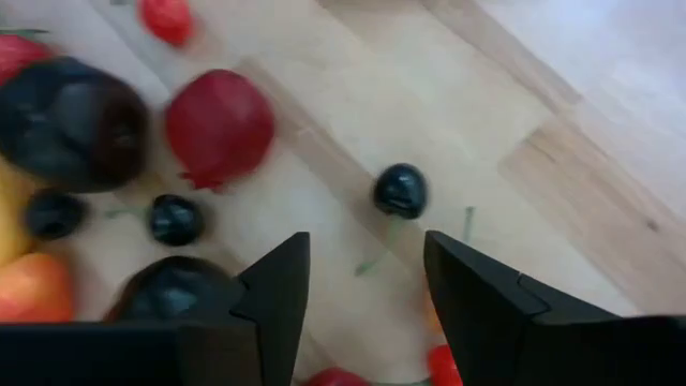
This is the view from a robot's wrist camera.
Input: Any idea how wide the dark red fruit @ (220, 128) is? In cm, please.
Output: The dark red fruit @ (220, 128): about 4.4cm.
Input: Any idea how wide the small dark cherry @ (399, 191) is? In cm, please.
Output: The small dark cherry @ (399, 191): about 2.3cm.
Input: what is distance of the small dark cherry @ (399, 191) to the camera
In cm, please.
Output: Its depth is about 14.7cm.
